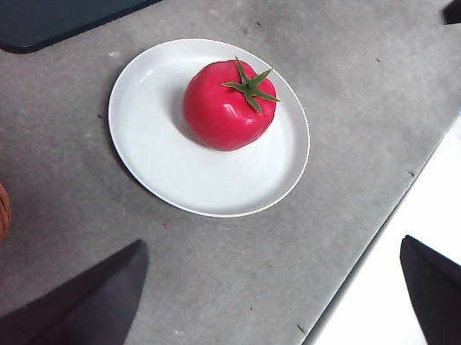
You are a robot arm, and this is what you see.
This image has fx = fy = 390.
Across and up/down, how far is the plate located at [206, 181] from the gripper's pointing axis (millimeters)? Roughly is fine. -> left 63, down 75
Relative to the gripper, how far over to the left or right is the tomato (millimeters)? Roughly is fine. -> left 39
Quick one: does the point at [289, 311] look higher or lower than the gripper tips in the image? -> lower
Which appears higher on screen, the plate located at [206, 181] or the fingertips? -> the plate located at [206, 181]
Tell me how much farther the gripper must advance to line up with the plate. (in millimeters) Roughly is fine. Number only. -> 215
